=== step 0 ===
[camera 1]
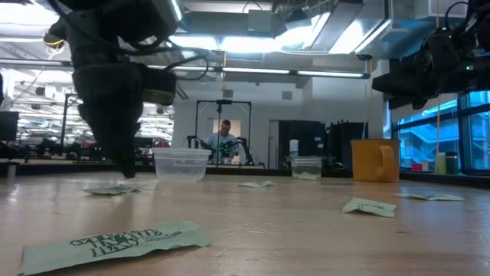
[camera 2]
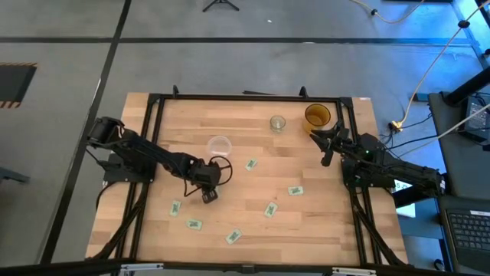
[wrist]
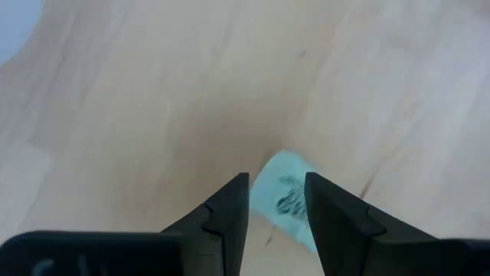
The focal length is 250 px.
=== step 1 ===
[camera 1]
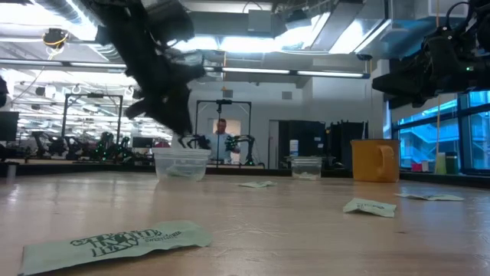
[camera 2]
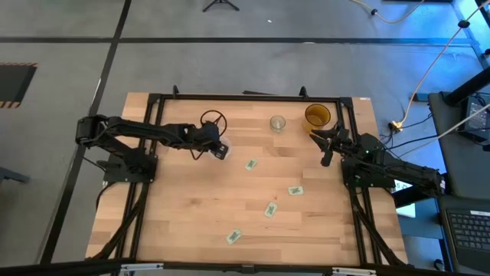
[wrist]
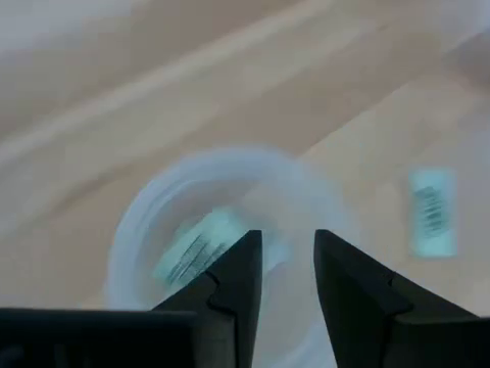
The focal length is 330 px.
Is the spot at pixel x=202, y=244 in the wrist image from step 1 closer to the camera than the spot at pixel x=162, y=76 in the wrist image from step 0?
No
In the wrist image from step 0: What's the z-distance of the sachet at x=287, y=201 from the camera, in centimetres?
12.9 cm
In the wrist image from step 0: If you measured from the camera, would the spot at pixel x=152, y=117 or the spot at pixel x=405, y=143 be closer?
The spot at pixel x=152, y=117
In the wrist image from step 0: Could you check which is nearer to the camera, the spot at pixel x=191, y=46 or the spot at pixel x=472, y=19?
The spot at pixel x=191, y=46
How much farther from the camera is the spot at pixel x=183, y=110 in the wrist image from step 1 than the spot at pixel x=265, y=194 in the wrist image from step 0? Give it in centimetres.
7.6 cm
